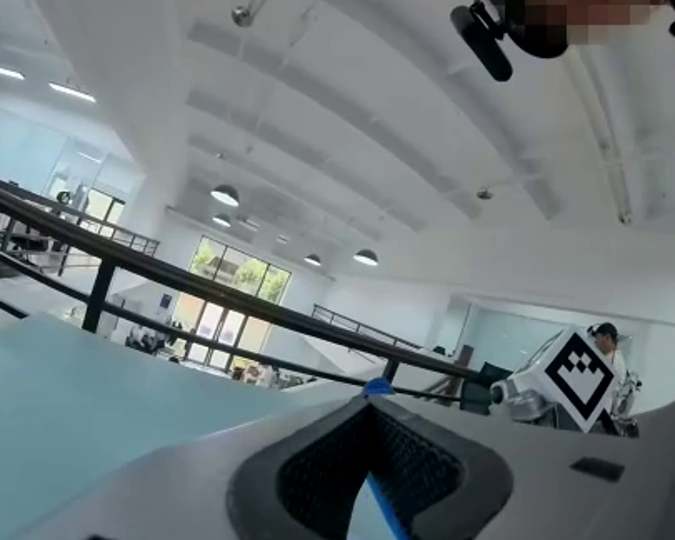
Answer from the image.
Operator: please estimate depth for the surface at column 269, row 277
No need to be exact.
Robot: Approximately 6.2 m.
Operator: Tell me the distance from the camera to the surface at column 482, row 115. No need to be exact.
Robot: Approximately 2.4 m.
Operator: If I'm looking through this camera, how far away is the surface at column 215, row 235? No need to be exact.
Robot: Approximately 5.7 m.
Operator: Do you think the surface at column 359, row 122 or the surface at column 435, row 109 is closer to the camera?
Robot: The surface at column 435, row 109.
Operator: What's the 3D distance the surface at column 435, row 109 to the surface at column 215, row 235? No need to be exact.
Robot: Approximately 5.3 m.
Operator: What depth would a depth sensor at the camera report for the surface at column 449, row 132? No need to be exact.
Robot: Approximately 3.0 m.
